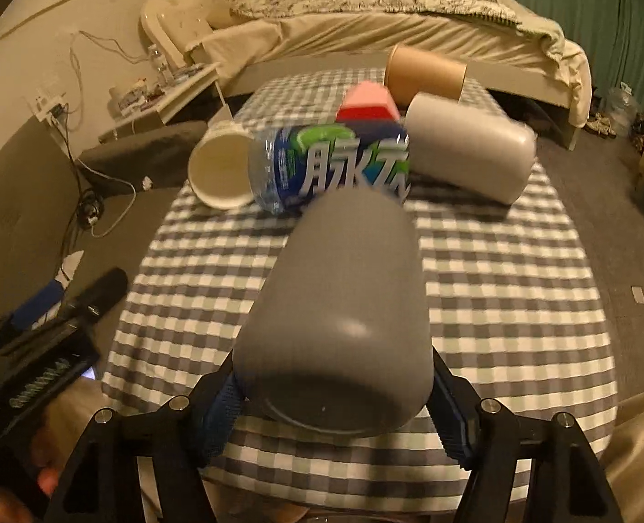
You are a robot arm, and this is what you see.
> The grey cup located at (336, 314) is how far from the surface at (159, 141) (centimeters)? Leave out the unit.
73.6
